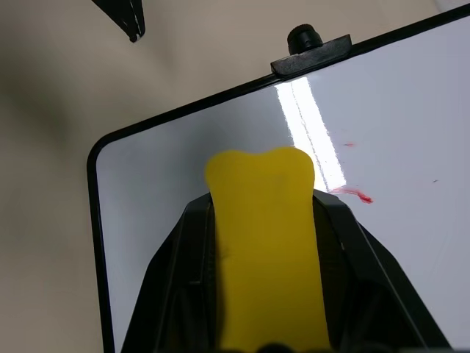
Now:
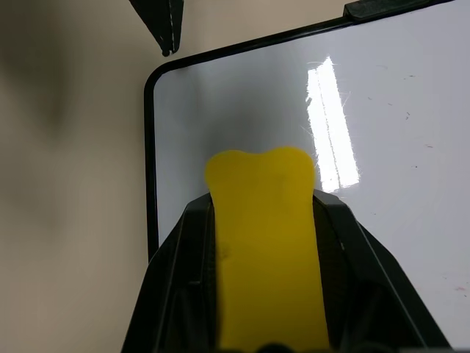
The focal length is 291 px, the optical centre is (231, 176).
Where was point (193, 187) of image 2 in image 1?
hidden
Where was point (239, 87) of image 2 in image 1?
[194, 147]
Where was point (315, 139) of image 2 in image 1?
hidden
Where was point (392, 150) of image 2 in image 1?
[347, 197]
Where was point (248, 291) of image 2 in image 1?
moved
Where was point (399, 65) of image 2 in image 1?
[344, 111]
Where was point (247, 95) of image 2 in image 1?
[202, 155]
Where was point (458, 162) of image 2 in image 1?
[412, 202]
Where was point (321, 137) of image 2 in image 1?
hidden
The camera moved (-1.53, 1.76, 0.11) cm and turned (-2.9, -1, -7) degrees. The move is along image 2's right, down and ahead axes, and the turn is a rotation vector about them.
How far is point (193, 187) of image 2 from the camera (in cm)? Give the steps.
In image 1: hidden, so can't triangulate
Depth ≈ 11.8 cm
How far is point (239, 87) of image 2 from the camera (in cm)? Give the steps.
In image 1: (194, 147)
Lens distortion: small
Without the rotation = (194, 147) rotated by (2.9, 1, 7) degrees = (204, 128)
Parallax in y = 128 - 87 = 41 px
Pixels from centre = 128 - 176 = -48 px
Depth = (focal length * move down - pixels from centre * move ahead) / parallax = (291 * 1.76 - (-48) * 0.11) / 41 = (512.16 - (-5.28)) / 41 = 517.44 / 41 = 12.6 cm
